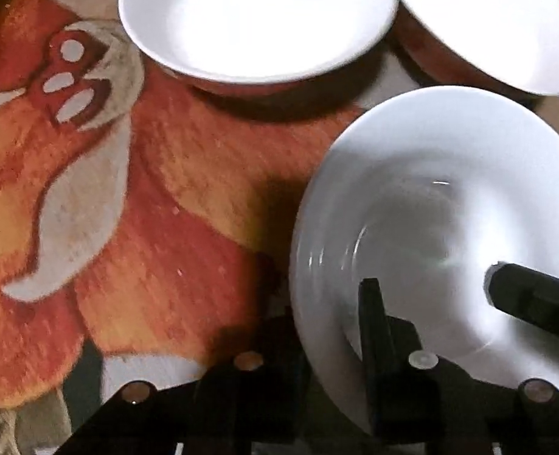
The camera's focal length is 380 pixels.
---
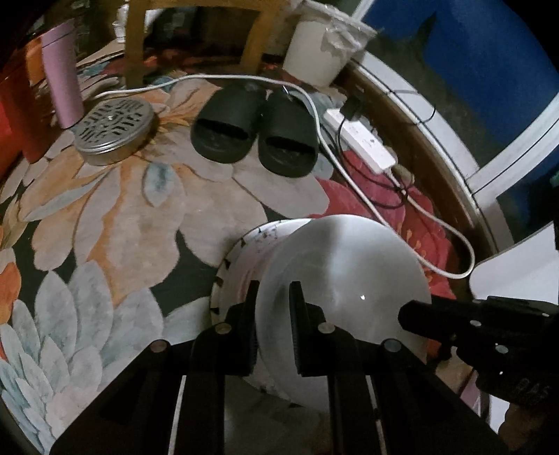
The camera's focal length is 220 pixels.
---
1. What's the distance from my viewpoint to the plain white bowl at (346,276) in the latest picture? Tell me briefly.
About 142 millimetres.
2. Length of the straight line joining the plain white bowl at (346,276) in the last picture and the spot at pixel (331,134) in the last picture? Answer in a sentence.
They're about 362 millimetres apart.
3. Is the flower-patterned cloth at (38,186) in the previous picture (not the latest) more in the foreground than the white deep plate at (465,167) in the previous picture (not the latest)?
nope
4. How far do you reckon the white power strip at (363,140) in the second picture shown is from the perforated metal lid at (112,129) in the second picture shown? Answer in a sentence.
The distance is about 460 millimetres.
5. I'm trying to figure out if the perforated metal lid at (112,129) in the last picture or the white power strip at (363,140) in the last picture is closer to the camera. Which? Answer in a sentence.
Pretty sure it's the perforated metal lid.
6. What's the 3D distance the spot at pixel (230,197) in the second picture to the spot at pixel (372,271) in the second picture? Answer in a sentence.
It comes to 197 millimetres.
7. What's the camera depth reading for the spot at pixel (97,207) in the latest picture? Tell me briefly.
Maybe 199 millimetres.
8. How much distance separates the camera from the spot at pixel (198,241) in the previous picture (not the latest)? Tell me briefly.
147 millimetres or so.
